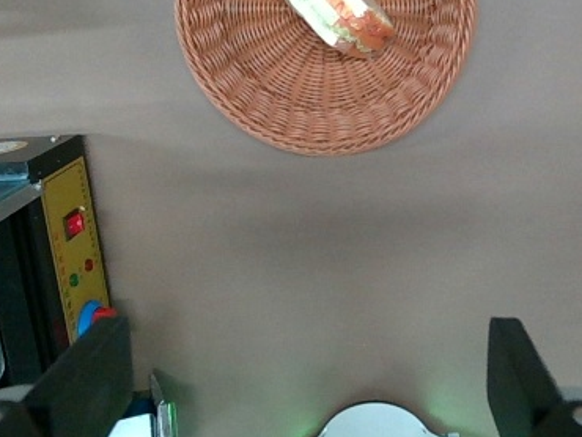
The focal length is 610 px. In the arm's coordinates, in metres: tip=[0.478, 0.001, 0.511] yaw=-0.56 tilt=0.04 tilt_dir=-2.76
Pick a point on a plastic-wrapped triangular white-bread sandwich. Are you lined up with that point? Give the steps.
Plastic-wrapped triangular white-bread sandwich: at (343, 14)
Going straight down, the gripper lands at: (357, 89)
Gap right in the image: about -0.008 m
Gap up in the image: about 0.078 m
Image right, in the arm's axes = (cos(yaw), sin(yaw)) = (cos(-0.56), sin(-0.56)) = (0.847, -0.531)
Image up, in the arm's axes = (-sin(yaw), cos(yaw)) = (0.531, 0.847)
Move = gap right * image right + gap up * image up = -0.008 * (0.847, -0.531) + 0.078 * (0.531, 0.847) = (0.035, 0.070) m
Target = tip + move = (0.478, 0.001) + (0.035, 0.070) = (0.513, 0.071) m
Length of the move = sqrt(0.035^2 + 0.070^2) = 0.078 m
Lined up (within 0.02 m)? 0.078 >= 0.02, so no
